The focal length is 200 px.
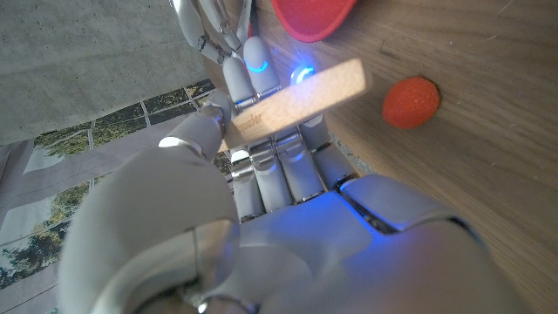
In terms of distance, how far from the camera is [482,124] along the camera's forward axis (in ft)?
0.52

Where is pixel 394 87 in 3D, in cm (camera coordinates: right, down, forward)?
(11.1, -6.3, 18.1)

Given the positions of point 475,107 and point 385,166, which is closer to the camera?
point 475,107

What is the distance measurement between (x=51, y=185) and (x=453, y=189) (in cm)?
95.6

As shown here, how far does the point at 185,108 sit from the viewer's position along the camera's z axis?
86.4cm

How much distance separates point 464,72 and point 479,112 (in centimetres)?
3.1

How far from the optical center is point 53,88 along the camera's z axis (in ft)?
2.44

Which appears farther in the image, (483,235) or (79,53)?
(79,53)

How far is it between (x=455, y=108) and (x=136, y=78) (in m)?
1.07

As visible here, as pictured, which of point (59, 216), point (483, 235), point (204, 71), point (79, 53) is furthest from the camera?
point (204, 71)

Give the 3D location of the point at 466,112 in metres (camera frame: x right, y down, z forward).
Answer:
(0.160, -0.038, 0.163)

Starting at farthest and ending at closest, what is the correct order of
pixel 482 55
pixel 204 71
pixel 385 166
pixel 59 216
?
pixel 204 71
pixel 59 216
pixel 385 166
pixel 482 55

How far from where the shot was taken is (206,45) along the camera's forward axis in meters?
0.36

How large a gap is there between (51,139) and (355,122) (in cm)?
108.8

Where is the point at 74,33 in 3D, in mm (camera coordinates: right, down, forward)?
(-706, -414, 689)

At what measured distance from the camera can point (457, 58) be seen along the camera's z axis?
15.6 centimetres

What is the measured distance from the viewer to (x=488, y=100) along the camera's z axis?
149 millimetres

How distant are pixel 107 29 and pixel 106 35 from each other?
0.02 meters

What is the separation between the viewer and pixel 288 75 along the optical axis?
369 mm

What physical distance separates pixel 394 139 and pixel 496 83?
0.303 feet

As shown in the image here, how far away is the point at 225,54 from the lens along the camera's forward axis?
38.0cm

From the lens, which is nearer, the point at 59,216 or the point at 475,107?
the point at 475,107

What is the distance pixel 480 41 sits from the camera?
14.3 cm
